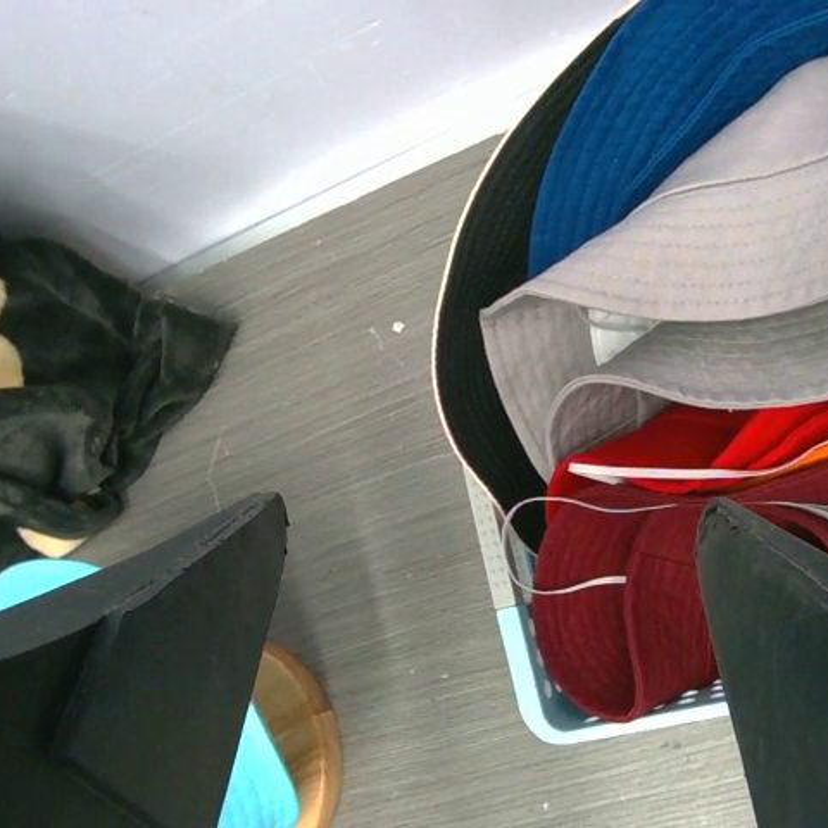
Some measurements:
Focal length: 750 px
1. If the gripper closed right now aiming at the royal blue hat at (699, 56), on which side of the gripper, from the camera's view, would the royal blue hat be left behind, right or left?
Right.
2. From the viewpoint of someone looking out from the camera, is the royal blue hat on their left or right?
Right.
